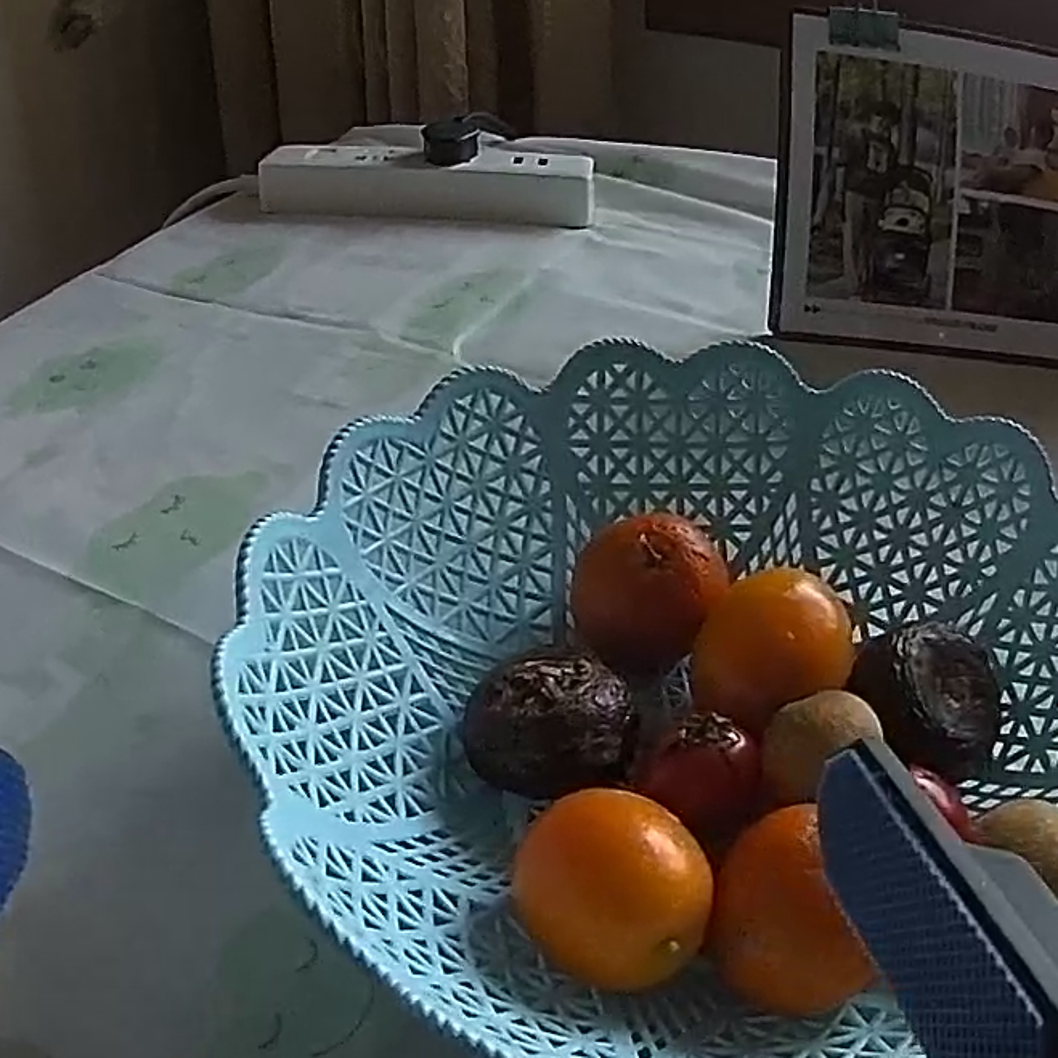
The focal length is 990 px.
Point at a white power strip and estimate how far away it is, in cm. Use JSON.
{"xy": [537, 188], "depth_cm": 51.4}
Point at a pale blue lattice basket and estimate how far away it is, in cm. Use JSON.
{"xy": [447, 529], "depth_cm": 25.2}
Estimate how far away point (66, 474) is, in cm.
32.9
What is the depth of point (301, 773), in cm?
17.8
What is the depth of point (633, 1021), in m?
0.154
